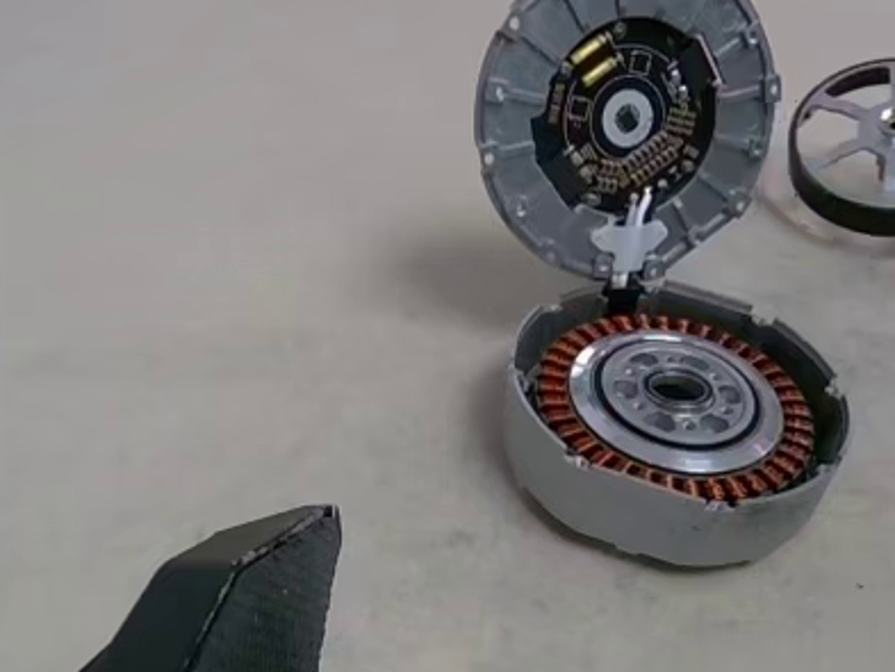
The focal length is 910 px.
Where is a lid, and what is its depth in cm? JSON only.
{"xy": [629, 85], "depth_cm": 23.8}
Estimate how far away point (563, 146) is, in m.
0.245
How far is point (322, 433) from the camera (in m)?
0.248
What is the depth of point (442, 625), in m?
0.214
